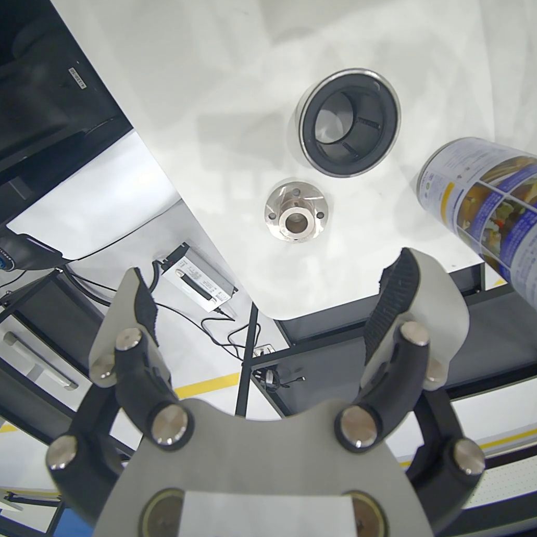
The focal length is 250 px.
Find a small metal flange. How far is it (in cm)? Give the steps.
Position in the image: (295, 210)
Opposite edges: (264, 211), (328, 211)
Size in pixels = 328 - 264 = 64 px
Physical size ≈ 5.6 cm
Depth = focal length * physical size / size in pixels = 250 * 5.6 / 64 = 21.9 cm
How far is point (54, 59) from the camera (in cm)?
42.2
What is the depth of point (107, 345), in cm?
8.2
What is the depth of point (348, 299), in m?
0.276
